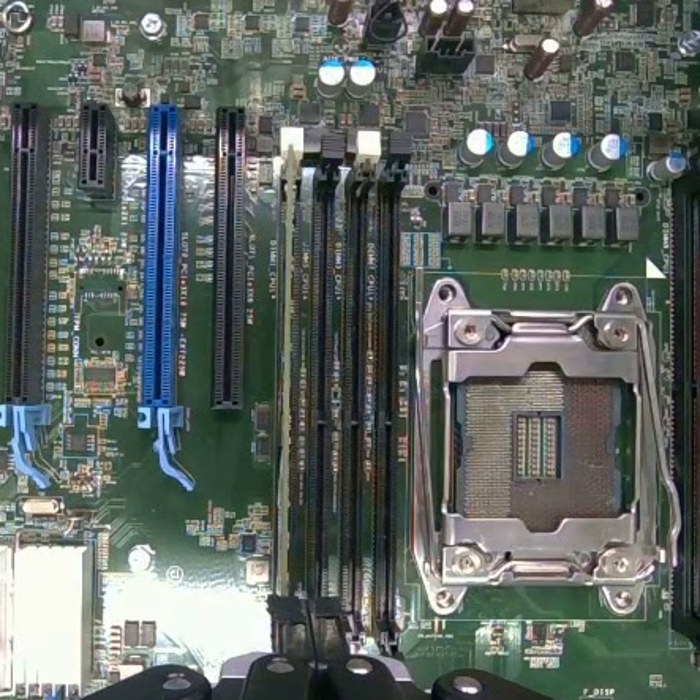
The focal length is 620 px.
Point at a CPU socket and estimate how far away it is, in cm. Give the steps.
Pixel: (541, 470)
Edges: (545, 312), (545, 583)
Apparent span = 583 - 312 = 271 px
True span ≈ 8.3 cm
Distance = focal length × true span / apparent span = 620 × 8.3 / 271 = 19.0 cm
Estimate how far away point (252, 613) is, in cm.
19.0
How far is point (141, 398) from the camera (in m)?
0.18
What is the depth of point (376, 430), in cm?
19.1
